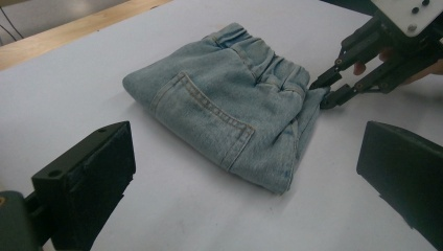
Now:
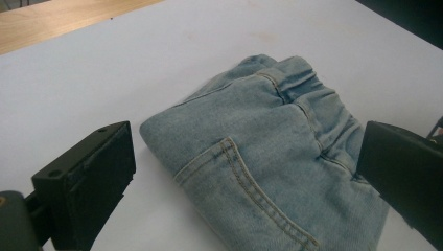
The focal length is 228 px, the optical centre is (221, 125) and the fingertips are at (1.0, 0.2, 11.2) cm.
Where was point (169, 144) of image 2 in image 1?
[143, 85]
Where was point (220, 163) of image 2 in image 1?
[178, 87]
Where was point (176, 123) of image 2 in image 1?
[146, 71]
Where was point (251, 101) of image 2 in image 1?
[198, 51]
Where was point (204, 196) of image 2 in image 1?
[169, 110]
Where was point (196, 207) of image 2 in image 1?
[167, 124]
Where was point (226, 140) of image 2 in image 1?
[180, 73]
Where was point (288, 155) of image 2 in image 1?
[225, 76]
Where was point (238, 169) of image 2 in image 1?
[189, 86]
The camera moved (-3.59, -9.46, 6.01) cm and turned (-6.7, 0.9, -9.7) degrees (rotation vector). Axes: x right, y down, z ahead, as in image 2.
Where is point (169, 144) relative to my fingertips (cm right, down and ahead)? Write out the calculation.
Match in image 1: (143, 85)
Lens distortion: small
Without the rotation = (143, 85) rotated by (6.7, -0.9, 9.7) degrees = (147, 43)
Disparity in y = 43 - 144 = -101 px
Pixels from centre = 43 - 125 = -82 px
Depth = (focal length × move down - pixels from centre × move ahead) / disparity = (228 × (-9.46) - (-82) × 6.01) / (-101) = (-2156.88 - (-492.82)) / (-101) = -1664.06 / (-101) = 16.5 cm
Right of the camera = (x - centre x) × depth / focal length = (169 - 221) × 16.5 / 228 = -3.8 cm
Down from the camera = (y - centre y) × depth / focal length = (144 - 125) × 16.5 / 228 = 1.4 cm
From the fingertips = (right, down, depth) - fingertips = (-3.8, 1.4, 16.5) - (1.0, 0.2, 11.2) = (-4.8, 1.2, 5.3) cm
Between the fingers? no
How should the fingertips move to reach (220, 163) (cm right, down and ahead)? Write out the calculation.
Match in image 1: (178, 87)
Lens distortion: small
Without the rotation = (178, 87) rotated by (6.7, -0.9, 9.7) degrees = (183, 52)
Disparity in y = 52 - 163 = -111 px
Pixels from centre = 52 - 125 = -73 px
Depth = (focal length × move down - pixels from centre × move ahead) / disparity = (228 × (-9.46) - (-73) × 6.01) / (-111) = (-2156.88 - (-438.73)) / (-111) = -1718.15 / (-111) = 15.5 cm
Right of the camera = (x - centre x) × depth / focal length = (220 - 221) × 15.5 / 228 = -0.1 cm
Down from the camera = (y - centre y) × depth / focal length = (163 - 125) × 15.5 / 228 = 2.6 cm
From the fingertips = (right, down, depth) - fingertips = (-0.1, 2.6, 15.5) - (1.0, 0.2, 11.2) = (-1.1, 2.4, 4.3) cm
Between the fingers? no
